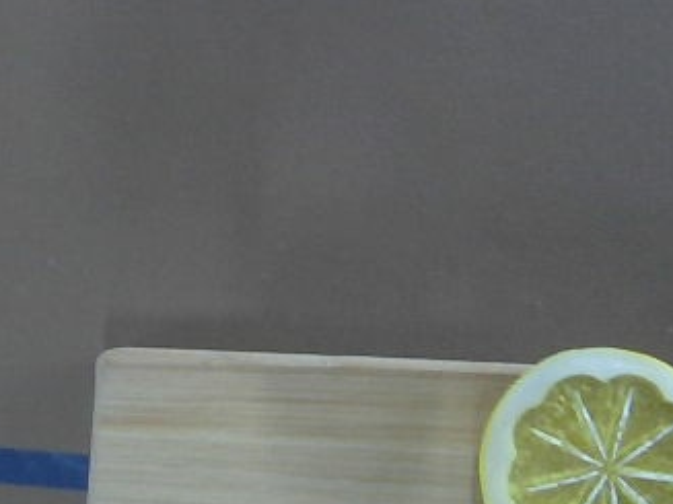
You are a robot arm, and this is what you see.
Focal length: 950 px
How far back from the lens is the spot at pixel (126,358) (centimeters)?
26.5 centimetres
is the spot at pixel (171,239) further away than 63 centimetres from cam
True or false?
false
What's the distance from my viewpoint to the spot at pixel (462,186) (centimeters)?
26.7 centimetres
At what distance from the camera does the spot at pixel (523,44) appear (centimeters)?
26.6 centimetres
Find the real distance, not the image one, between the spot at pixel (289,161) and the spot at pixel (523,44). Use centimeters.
7.5 centimetres
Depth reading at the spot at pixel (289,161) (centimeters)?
27.5 centimetres
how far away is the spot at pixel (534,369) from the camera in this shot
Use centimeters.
24.7 centimetres
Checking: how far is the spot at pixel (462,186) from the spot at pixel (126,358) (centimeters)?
10.5 centimetres
